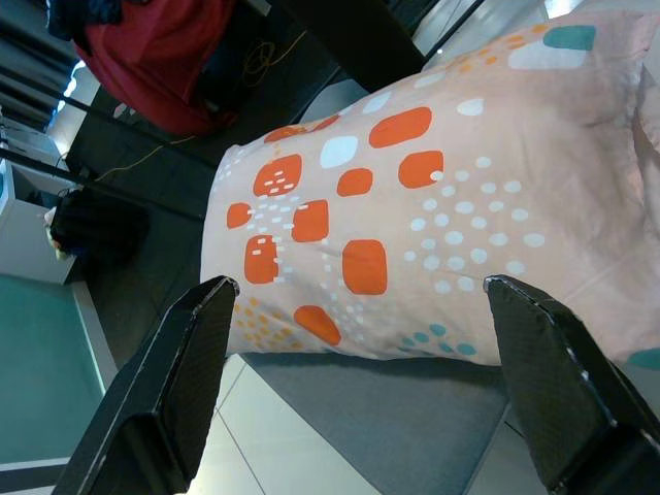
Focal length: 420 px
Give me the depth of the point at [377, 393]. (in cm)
60.2
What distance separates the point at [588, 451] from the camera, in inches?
2.8
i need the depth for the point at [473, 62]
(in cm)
50.4
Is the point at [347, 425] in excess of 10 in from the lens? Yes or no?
yes
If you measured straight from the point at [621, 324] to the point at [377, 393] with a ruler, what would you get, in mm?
346
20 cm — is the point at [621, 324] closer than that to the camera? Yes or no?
no
